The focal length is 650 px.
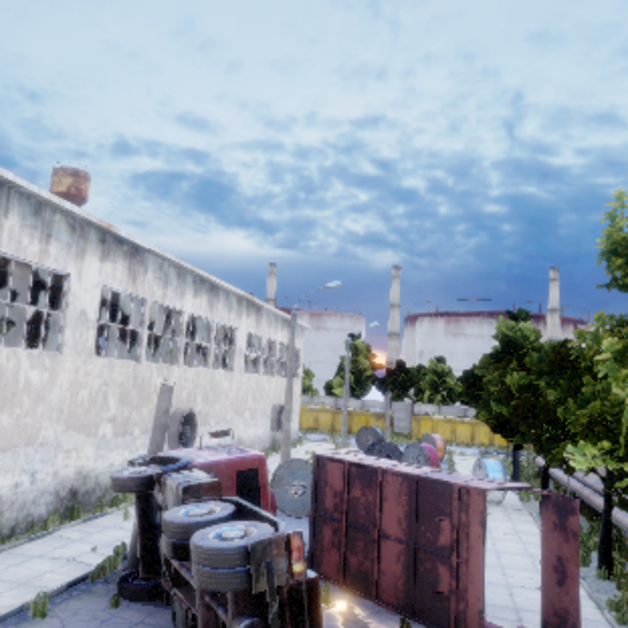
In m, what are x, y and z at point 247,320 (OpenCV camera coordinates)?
(-4.33, 0.33, 40.12)

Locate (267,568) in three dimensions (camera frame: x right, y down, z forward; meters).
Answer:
(-0.68, 3.46, 8.98)

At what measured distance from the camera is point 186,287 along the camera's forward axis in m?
30.3

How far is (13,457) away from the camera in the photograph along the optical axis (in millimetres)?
18205

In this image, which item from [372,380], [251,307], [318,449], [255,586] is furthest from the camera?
[372,380]

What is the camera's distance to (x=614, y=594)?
17.0 m

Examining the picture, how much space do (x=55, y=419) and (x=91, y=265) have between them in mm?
5336

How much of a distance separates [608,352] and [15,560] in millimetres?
14992

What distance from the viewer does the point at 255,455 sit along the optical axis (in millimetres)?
15704

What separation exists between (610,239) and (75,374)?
53.5ft

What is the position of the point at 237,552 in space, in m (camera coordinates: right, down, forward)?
(-1.12, 3.33, 9.18)

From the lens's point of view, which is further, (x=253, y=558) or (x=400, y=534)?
(x=400, y=534)

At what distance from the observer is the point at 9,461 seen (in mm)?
18033

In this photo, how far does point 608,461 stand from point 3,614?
474 inches

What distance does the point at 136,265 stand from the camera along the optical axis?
25139mm

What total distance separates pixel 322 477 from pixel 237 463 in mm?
3047

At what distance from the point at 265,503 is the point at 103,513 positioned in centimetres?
914

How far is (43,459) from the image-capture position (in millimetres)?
19661

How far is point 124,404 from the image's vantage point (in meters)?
24.7

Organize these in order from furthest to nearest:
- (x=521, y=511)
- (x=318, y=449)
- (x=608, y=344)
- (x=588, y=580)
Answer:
(x=318, y=449) > (x=521, y=511) > (x=588, y=580) > (x=608, y=344)

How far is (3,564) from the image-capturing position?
15894 mm

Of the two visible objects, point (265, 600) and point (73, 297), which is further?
point (73, 297)

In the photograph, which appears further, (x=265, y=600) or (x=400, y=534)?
(x=400, y=534)
